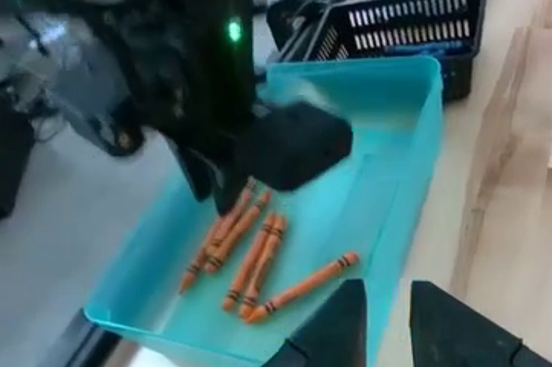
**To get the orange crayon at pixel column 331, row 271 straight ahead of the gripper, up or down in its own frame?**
To aim directly at the orange crayon at pixel column 331, row 271, the end effector must shift, in its own frame, down.

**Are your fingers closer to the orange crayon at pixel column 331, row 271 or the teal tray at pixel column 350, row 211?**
For the orange crayon at pixel column 331, row 271 versus the teal tray, the item nearer the tool tip is the orange crayon.

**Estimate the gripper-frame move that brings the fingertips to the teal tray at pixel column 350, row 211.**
The fingertips will meet the teal tray at pixel column 350, row 211 after a gripper-frame move of 0.2 inches left, 2.9 inches down and 10.6 inches forward.

